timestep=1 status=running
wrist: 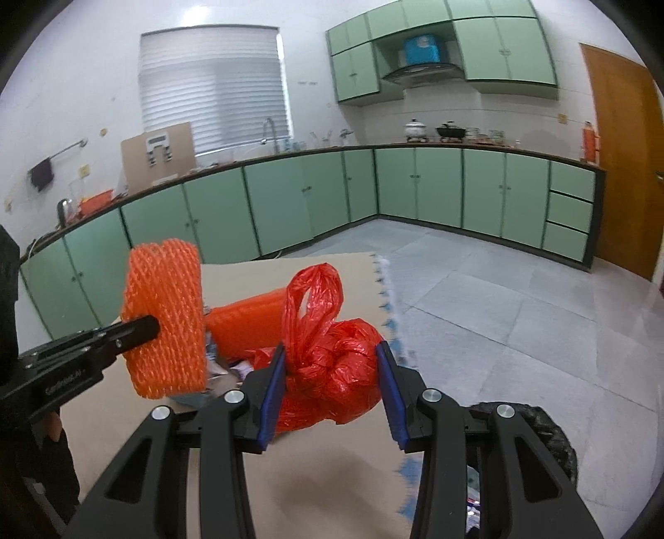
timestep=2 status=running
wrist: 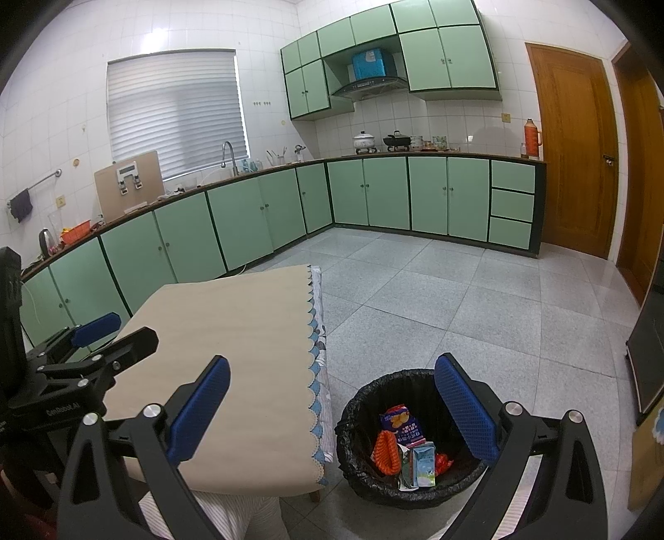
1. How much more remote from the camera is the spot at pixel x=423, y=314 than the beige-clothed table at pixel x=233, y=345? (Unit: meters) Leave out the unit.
0.82
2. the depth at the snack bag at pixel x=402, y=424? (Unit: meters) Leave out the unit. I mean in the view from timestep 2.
0.55
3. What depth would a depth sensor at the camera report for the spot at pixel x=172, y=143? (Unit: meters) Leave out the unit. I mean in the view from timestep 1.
1.33
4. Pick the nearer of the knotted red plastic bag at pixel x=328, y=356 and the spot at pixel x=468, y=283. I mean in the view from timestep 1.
knotted red plastic bag at pixel x=328, y=356
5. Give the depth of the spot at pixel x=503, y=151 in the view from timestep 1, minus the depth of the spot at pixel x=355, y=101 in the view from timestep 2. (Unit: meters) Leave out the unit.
-1.08
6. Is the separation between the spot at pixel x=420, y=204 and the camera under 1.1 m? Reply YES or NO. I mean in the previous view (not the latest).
NO
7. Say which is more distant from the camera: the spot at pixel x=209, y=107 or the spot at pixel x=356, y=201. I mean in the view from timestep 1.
spot at pixel x=356, y=201
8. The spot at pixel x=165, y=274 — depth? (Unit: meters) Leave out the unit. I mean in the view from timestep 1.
0.15
